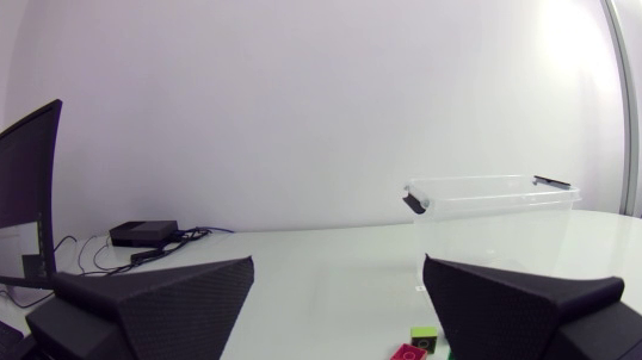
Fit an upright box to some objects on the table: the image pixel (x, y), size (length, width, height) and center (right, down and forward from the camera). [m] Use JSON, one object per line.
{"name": "lime green toy brick", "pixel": [425, 337], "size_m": [0.030, 0.011, 0.032], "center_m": [0.120, 0.194, 0.262]}

